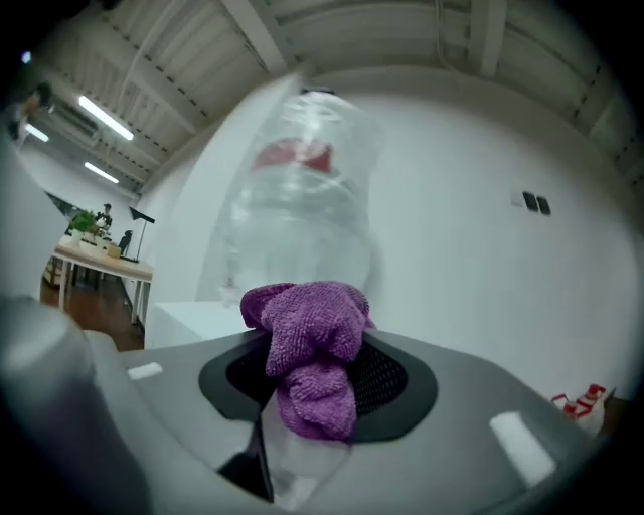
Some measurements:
<question>Checking: how far is the point at 452,210 from my camera right now?
A. 42 cm
B. 20 cm
C. 9 cm</question>
<answer>A. 42 cm</answer>
<question>Need depth of the point at 342,361 from the camera.
A. 7 cm
B. 4 cm
C. 21 cm
D. 12 cm</question>
<answer>A. 7 cm</answer>
<question>How far is the point at 454,178 from me, looking through this camera?
A. 20 cm
B. 97 cm
C. 45 cm</question>
<answer>C. 45 cm</answer>
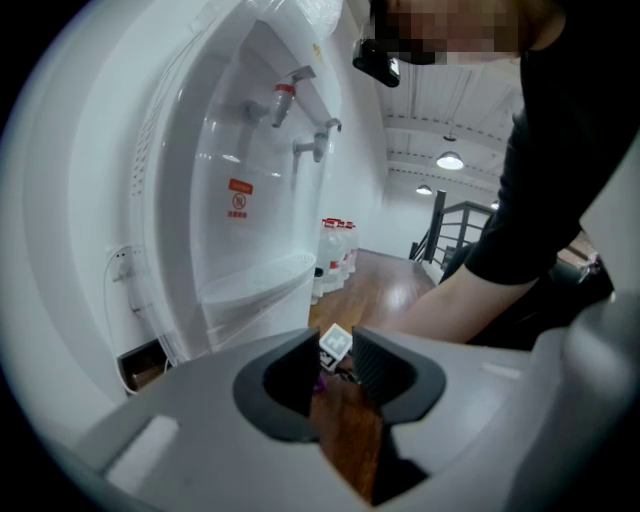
<question>Checking: how far is the point at 286,199 from my camera right now?
A. 23 cm
B. 36 cm
C. 15 cm</question>
<answer>A. 23 cm</answer>
<question>Need depth of the point at 441,191 from the camera.
A. 87 cm
B. 40 cm
C. 18 cm
D. 190 cm</question>
<answer>D. 190 cm</answer>
<question>How far is the point at 403,153 from me, looking through this camera?
A. 696 cm
B. 366 cm</question>
<answer>B. 366 cm</answer>
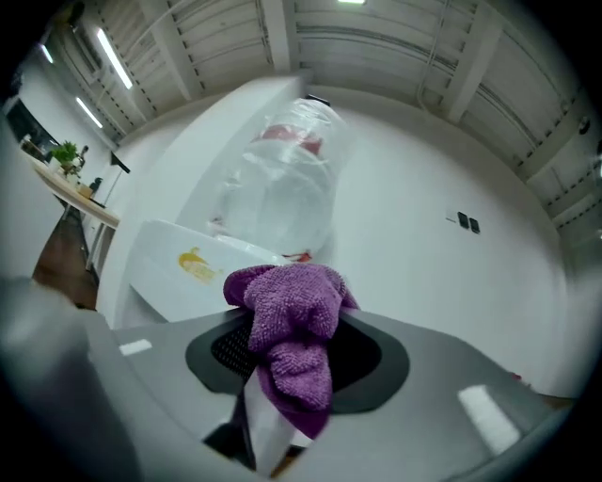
<question>Checking: how far is the point at 412,181 from my camera right now?
A. 20 cm
B. 113 cm
C. 35 cm
D. 63 cm</question>
<answer>D. 63 cm</answer>
<question>Need depth of the point at 193,248 from the camera.
A. 68 cm
B. 21 cm
C. 37 cm
D. 11 cm</question>
<answer>D. 11 cm</answer>
<question>How far is the point at 312,314 from me, looking through this camera?
A. 12 cm
B. 4 cm
C. 6 cm
D. 2 cm</question>
<answer>C. 6 cm</answer>
